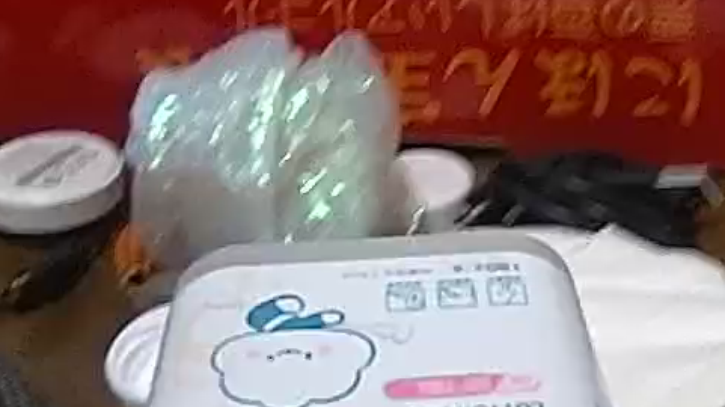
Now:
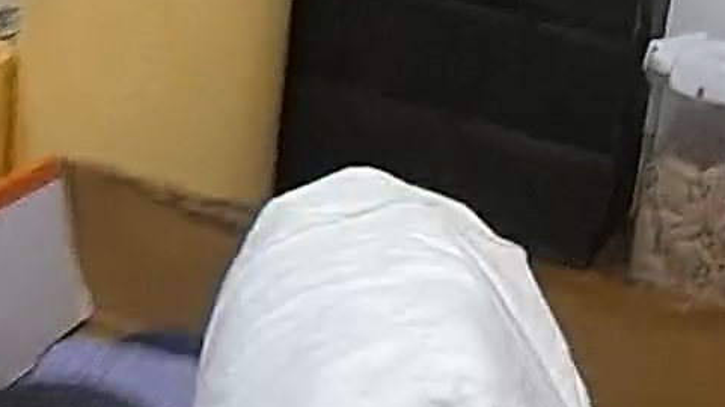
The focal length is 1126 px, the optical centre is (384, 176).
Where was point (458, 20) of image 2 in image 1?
out of view
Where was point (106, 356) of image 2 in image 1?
out of view
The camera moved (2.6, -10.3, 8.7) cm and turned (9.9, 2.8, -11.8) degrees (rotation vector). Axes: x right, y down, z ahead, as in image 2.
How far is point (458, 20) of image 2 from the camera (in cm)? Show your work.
In image 1: out of view, so can't triangulate
Estimated depth ≈ 59.4 cm
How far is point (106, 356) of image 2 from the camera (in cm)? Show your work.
In image 1: out of view, so can't triangulate
Estimated depth ≈ 35.8 cm
